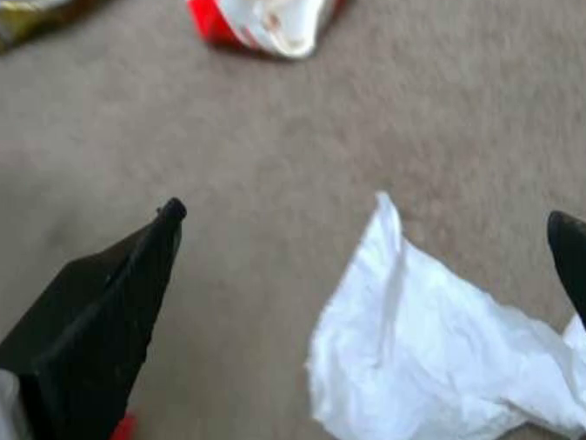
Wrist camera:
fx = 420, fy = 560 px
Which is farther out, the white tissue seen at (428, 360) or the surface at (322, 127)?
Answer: surface at (322, 127)
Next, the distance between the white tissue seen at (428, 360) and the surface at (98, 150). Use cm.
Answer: 25.9
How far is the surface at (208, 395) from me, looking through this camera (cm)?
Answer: 22.0
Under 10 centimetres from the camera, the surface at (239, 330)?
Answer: No.
